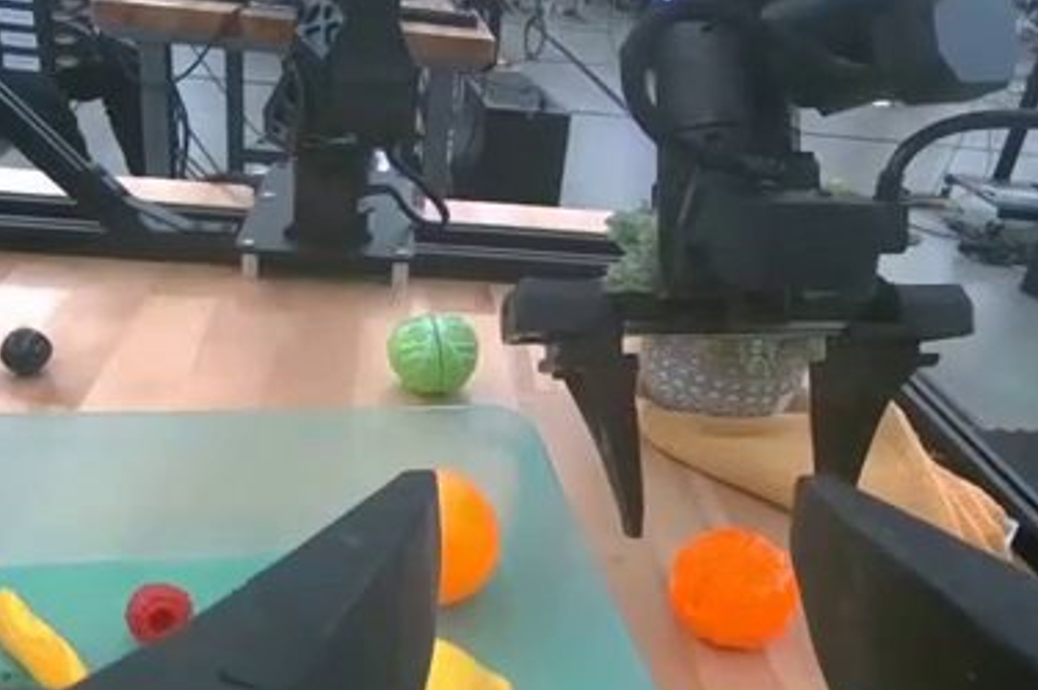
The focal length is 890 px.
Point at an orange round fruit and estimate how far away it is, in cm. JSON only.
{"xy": [730, 589], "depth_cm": 35.9}
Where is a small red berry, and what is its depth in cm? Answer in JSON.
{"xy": [153, 594], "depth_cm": 33.1}
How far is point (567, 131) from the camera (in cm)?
246.7
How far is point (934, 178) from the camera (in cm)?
412.1
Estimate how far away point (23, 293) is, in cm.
57.5
